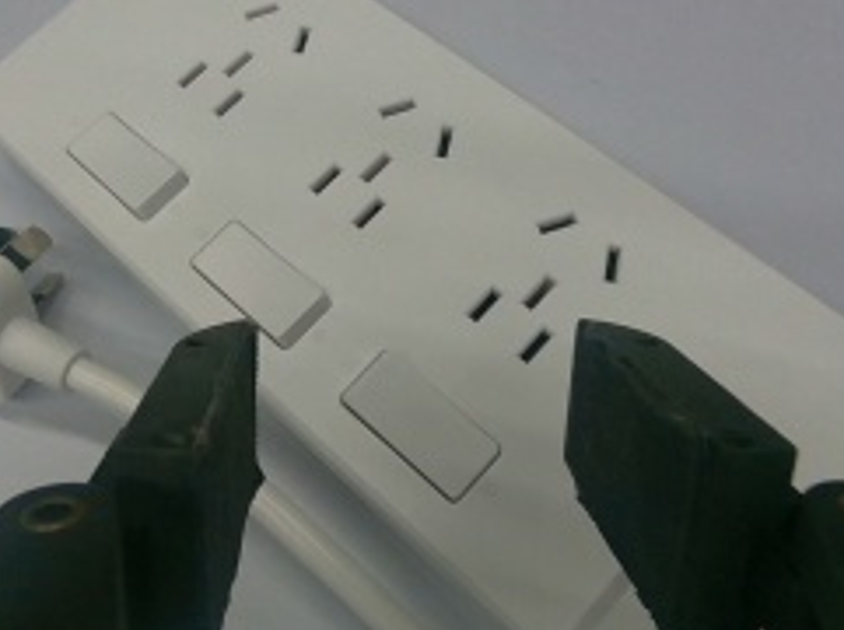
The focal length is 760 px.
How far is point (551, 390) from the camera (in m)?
0.142
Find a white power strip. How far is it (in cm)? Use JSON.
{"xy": [327, 187], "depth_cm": 16.3}
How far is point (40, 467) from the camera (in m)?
0.174
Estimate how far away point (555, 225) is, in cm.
15.4
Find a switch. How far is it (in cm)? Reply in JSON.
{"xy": [127, 166], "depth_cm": 16.9}
